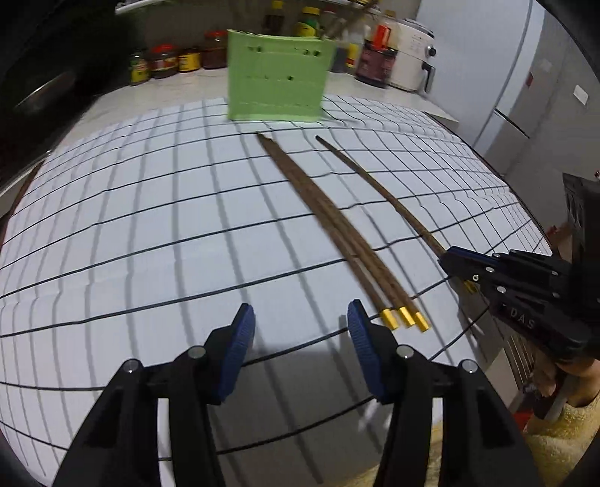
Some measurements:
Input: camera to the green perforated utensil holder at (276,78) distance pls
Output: Approx. 23.6 cm
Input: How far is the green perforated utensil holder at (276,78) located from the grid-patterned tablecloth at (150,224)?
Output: Approx. 23.5 cm
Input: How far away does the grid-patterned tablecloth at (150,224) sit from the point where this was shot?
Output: Approx. 15.8 cm
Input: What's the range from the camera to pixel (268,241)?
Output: Approx. 16.6 cm
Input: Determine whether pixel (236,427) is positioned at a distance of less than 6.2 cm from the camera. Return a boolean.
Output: False
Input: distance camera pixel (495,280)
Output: Approx. 12.1 cm
